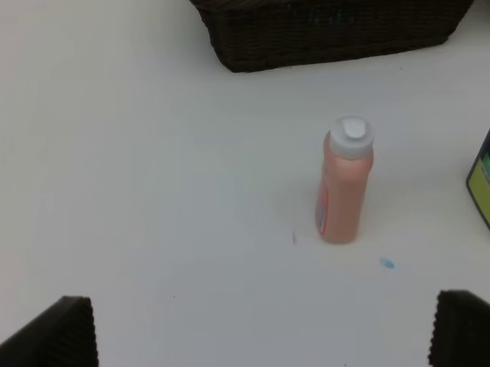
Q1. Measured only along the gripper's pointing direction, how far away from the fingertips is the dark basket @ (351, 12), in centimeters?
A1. 43.3 centimeters

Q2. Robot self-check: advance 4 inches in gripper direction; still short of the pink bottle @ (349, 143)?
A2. yes

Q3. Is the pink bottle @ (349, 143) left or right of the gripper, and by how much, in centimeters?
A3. right by 6.3 centimeters

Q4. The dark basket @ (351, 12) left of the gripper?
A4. no

